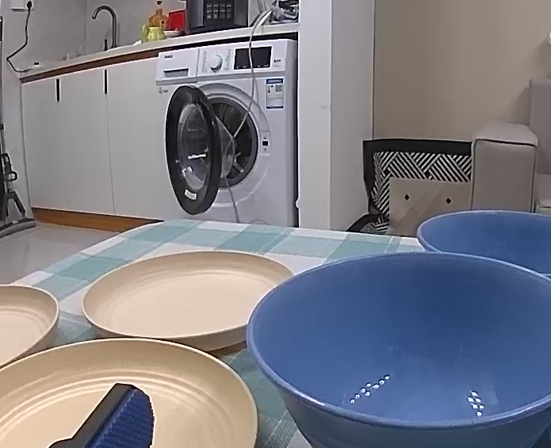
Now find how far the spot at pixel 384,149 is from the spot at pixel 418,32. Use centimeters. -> 55.7 cm.
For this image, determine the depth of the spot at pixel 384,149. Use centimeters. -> 214.1 cm.
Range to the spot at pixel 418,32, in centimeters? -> 196.8 cm.
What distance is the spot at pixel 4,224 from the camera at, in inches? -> 99.0 in.
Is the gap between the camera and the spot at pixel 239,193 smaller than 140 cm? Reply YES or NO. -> NO.
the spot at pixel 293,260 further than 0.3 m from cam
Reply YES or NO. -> YES.
